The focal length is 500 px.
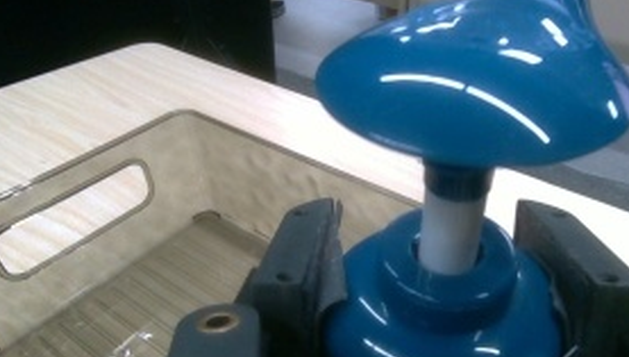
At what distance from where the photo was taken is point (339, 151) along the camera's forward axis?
0.407 meters

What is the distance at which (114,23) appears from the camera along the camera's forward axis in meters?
1.268

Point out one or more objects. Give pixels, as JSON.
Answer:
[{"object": "pump bottle", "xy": [443, 351]}]

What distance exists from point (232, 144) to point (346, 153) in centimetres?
13.4

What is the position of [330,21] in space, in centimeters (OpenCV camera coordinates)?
(8.9, -78.9, 254.5)

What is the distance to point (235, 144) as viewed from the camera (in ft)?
0.952

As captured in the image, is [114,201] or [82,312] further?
[114,201]

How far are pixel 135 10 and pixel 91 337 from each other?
47.15 inches

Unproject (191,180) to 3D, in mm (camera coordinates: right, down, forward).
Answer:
(-75, 2, 321)

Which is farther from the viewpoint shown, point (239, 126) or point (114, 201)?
point (239, 126)

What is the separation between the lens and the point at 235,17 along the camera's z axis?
4.587 ft

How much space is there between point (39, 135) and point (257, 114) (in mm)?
177

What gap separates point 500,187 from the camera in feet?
1.163

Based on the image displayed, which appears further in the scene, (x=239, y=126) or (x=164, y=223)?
(x=239, y=126)

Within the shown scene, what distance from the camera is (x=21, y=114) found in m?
0.470

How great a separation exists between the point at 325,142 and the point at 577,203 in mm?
203

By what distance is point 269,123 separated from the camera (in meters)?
0.445

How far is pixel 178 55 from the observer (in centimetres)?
57.1
